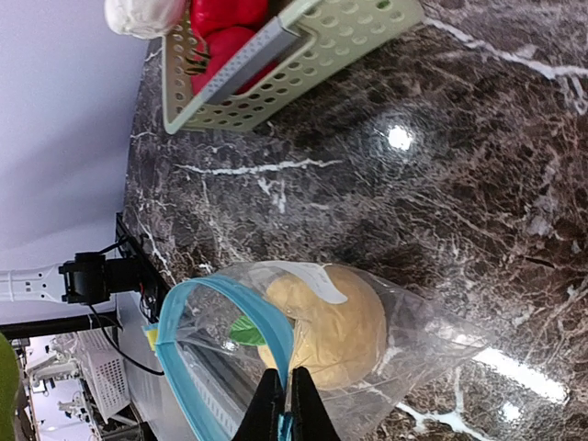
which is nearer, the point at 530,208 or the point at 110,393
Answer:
The point at 530,208 is closer to the camera.
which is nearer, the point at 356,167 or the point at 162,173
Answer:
The point at 356,167 is closer to the camera.
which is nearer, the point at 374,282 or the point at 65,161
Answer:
The point at 374,282 is closer to the camera.
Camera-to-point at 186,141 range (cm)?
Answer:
That's 39.4 centimetres.
